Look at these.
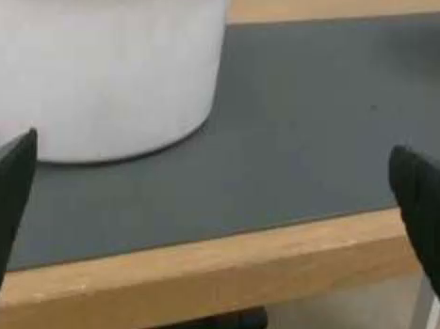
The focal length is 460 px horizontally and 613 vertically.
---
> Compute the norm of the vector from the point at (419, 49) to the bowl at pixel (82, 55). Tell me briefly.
Straight line: 17.8 in.
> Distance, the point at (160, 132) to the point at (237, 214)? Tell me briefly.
Close to 3.2 in.
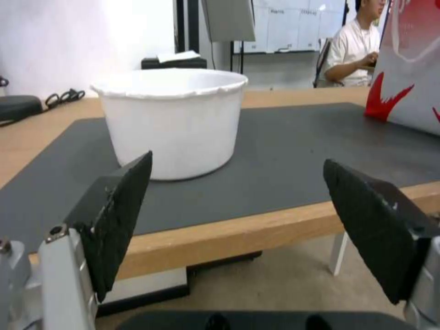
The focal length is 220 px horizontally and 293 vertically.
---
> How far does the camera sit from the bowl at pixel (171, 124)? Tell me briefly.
About 10.8 in from the camera.
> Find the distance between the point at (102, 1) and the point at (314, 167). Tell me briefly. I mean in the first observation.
The distance is about 6.6 in.
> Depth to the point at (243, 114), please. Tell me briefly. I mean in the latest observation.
Approximately 23.2 in.
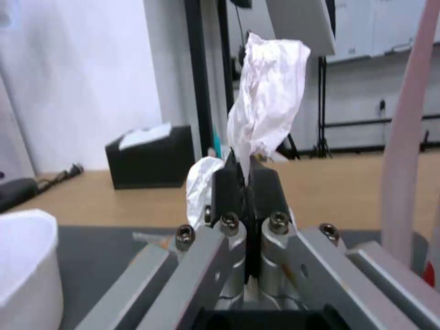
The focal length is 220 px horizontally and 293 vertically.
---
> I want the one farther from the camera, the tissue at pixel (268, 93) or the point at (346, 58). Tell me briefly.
The farther one is the point at (346, 58).
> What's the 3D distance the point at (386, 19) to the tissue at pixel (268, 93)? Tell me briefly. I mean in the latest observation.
Best guess: 107.0 in.
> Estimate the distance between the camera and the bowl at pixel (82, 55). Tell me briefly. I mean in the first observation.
That's 10.6 in.
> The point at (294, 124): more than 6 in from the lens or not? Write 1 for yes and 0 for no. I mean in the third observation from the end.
1
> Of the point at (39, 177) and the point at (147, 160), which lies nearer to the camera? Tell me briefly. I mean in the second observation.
The point at (147, 160) is in front.
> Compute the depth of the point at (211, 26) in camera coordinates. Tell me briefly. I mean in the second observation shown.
77.3 in, roughly.
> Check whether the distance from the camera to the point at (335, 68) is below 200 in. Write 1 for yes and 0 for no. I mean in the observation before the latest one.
1
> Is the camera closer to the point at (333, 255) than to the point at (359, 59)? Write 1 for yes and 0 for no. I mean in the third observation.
1
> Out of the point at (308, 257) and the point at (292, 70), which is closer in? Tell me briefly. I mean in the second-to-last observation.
Pretty sure it's the point at (308, 257).
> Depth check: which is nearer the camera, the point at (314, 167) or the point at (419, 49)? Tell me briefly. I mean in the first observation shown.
The nearer one is the point at (314, 167).
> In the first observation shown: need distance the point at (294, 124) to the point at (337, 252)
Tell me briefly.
The distance is about 5.0 in.
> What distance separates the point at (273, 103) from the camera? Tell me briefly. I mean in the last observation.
Maybe 4.8 in.
